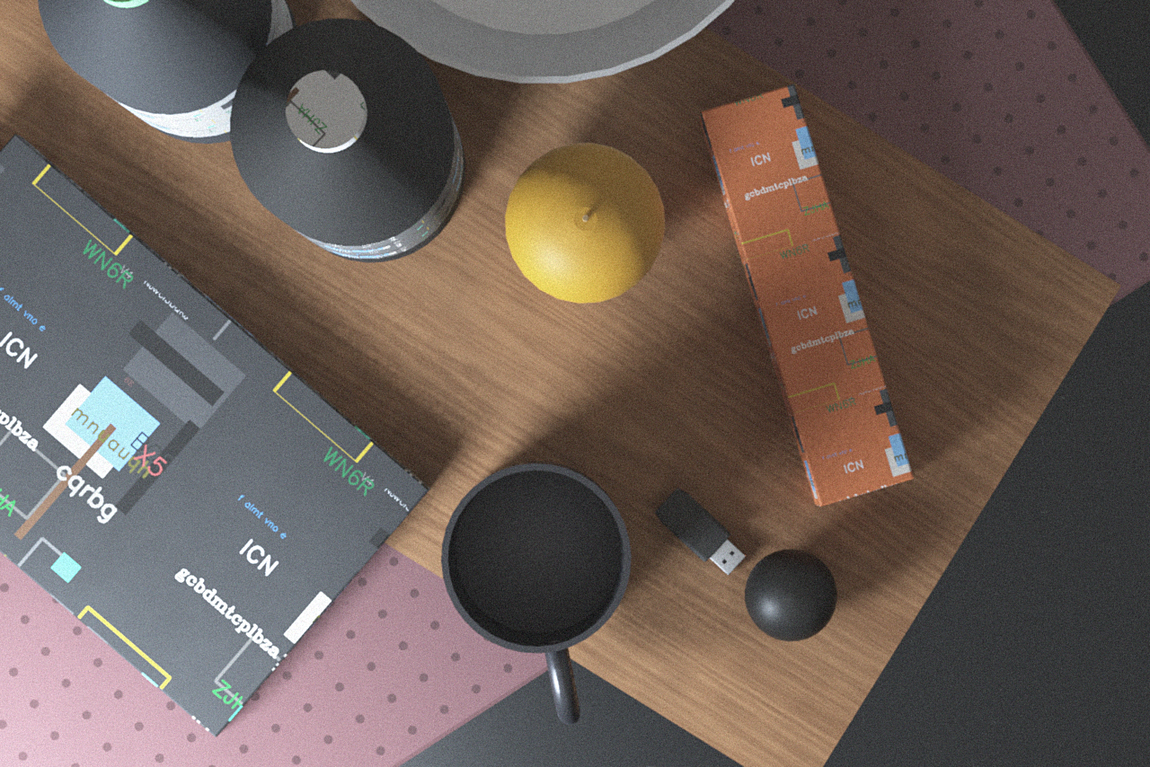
What's the camera's distance to the bottle at (x=349, y=139) in metres? Round it.
1.3

Estimate depth: the box at (x=805, y=295). Give it in metres. Round it.
1.6

Is the camera closer to the spot at pixel (x=1013, y=559) than to the spot at pixel (x=835, y=251)?
No.

Can you estimate how far the box at (x=805, y=295) is from the bottle at (x=349, y=139) in metres? Round it.
0.3

